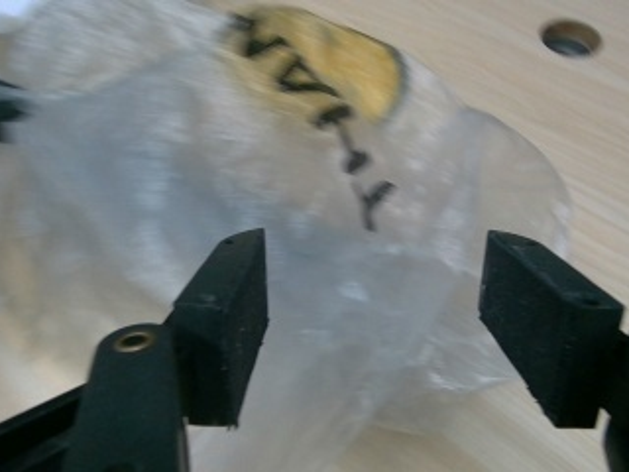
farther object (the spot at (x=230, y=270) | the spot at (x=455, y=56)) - The spot at (x=455, y=56).
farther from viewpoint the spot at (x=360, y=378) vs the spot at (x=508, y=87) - The spot at (x=508, y=87).
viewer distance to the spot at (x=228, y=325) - 0.072 metres.
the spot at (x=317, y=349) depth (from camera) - 0.222 metres.
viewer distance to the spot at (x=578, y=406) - 0.072 metres.
